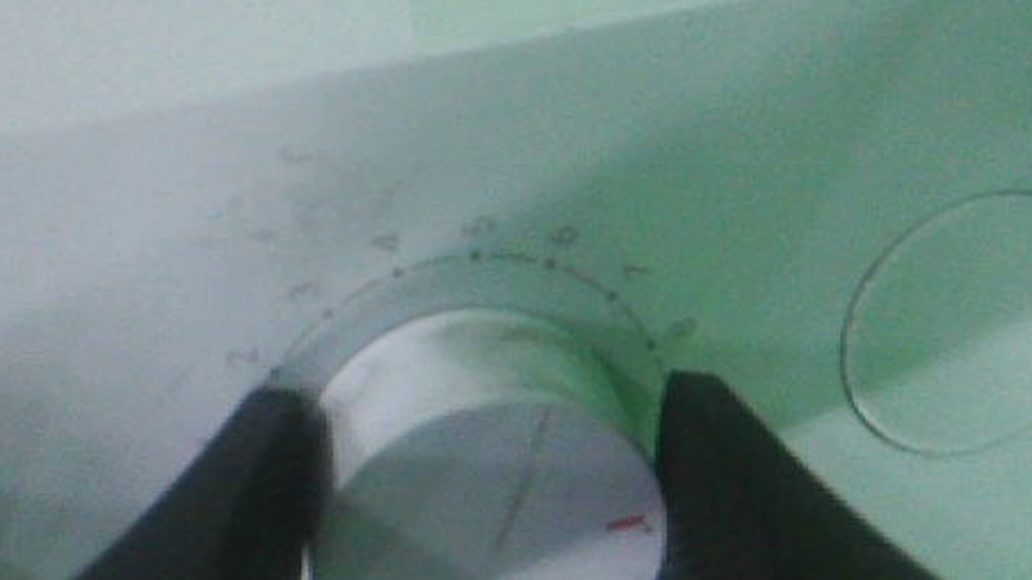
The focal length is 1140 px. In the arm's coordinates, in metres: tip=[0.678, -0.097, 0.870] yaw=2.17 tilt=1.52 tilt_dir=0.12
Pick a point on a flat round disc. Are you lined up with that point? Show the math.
Flat round disc: at (978, 320)
Spot straight below the gripper: (466, 473)
Error right in the image ~ -0.009 m, ignoring height (the point only appears right of the landing spot because of the viewpoint)
Error up in the image ~ -0.010 m, ignoring height (the point only appears above the landing spot because of the viewpoint)
Image right, in the arm's axes = (cos(yaw), sin(yaw)) = (cos(2.17), sin(2.17)) = (-0.564, 0.826)
Image up, in the arm's axes = (-sin(yaw), cos(yaw)) = (-0.826, -0.564)
Move = error right * image right + error up * image up = -0.009 * (-0.564, 0.826) + (-0.010) * (-0.826, -0.564) = (0.013, -0.002) m
New position = tip + move = (0.678, -0.097) + (0.013, -0.002) = (0.691, -0.099) m
Length of the move = sqrt(0.013**2 + (-0.002)**2) = 0.013 m
Lined up (within 0.02 m)? 0.013 < 0.02, so yes
